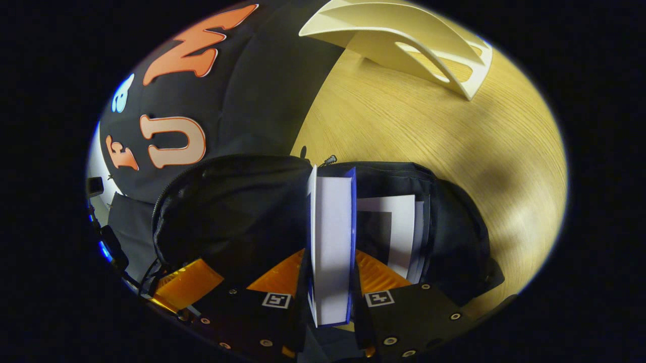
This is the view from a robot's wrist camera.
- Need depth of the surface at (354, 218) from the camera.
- The camera is 11.6 centimeters from the surface at (354, 218).
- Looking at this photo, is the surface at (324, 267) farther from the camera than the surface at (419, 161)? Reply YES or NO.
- NO
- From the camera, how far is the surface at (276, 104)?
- The surface at (276, 104) sits about 47.3 centimeters away.
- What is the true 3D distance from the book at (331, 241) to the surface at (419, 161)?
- About 15.4 centimeters.
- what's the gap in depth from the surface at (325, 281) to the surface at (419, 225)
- Something like 3.8 centimeters.
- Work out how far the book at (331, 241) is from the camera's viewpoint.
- Somewhere near 11.4 centimeters.
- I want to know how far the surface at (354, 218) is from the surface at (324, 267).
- Best guess: 4.9 centimeters.
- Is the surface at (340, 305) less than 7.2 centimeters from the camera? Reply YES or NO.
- NO
